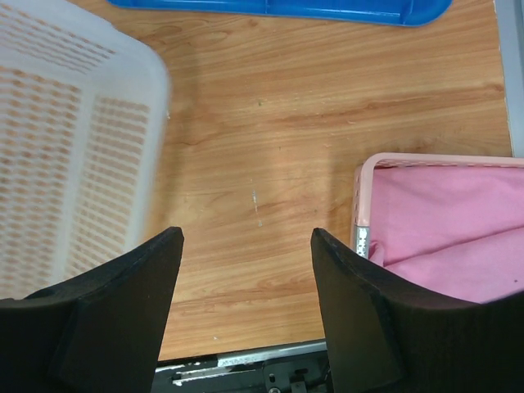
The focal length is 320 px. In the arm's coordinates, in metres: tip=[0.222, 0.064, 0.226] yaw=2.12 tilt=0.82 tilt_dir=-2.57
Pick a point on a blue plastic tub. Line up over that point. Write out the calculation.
Blue plastic tub: pixel (401, 12)
Spot straight below the gripper: (259, 203)
Gap right in the image ≈ 0.152 m
Gap up in the image ≈ 0.207 m
Image right, in the arm's axes = (cos(yaw), sin(yaw)) = (cos(2.12), sin(2.12)) = (-0.522, 0.853)
Image up, in the arm's axes = (-sin(yaw), cos(yaw)) = (-0.853, -0.522)
Move = gap right * image right + gap up * image up = 0.152 * (-0.522, 0.853) + 0.207 * (-0.853, -0.522) = (-0.256, 0.022) m
Goal = tip + move = (0.222, 0.064) + (-0.256, 0.022) = (-0.034, 0.086) m
Length of the move = sqrt((-0.256)^2 + 0.022^2) = 0.257 m
Lined up before the move (within 0.02 m)? 0.257 >= 0.02, so no
